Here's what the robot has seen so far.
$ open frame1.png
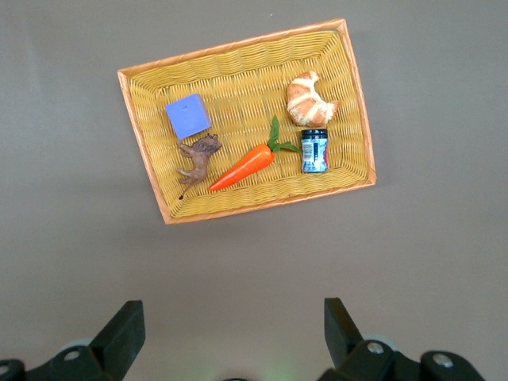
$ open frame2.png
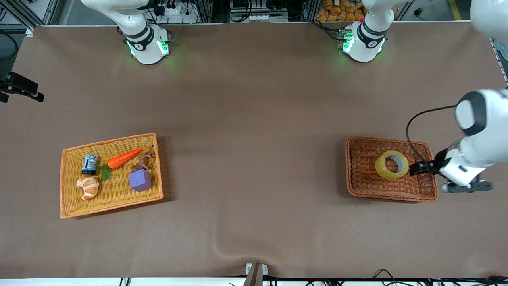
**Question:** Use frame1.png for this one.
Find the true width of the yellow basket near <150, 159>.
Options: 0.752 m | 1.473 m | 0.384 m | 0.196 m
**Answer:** 0.384 m

